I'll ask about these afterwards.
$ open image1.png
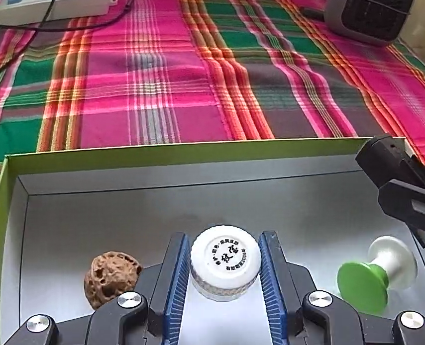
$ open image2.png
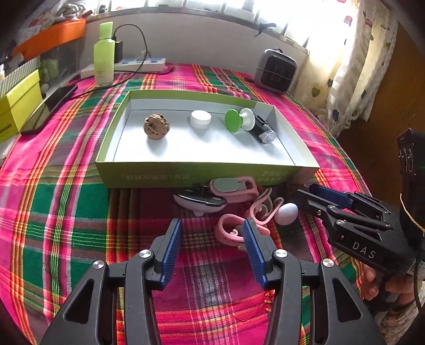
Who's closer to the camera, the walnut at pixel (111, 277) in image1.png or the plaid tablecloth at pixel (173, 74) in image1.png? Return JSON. {"result": "walnut"}
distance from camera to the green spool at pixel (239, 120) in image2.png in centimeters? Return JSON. {"result_cm": 21}
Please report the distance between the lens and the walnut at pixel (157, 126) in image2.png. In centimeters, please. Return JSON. {"result_cm": 17}
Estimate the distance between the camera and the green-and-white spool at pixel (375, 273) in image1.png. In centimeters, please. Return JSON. {"result_cm": 12}
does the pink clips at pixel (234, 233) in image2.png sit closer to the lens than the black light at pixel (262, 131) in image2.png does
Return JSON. {"result": true}
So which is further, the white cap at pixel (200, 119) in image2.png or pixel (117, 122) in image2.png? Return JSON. {"result": "white cap at pixel (200, 119) in image2.png"}
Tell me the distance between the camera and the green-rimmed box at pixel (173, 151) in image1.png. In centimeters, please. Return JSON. {"result_cm": 15}
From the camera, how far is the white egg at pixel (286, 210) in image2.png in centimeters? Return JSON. {"result_cm": 14}
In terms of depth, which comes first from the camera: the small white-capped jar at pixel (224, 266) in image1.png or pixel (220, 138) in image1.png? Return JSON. {"result": "small white-capped jar at pixel (224, 266) in image1.png"}
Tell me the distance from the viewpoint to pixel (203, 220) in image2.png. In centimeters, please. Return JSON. {"result_cm": 14}
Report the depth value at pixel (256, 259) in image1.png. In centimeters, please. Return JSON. {"result_cm": 11}
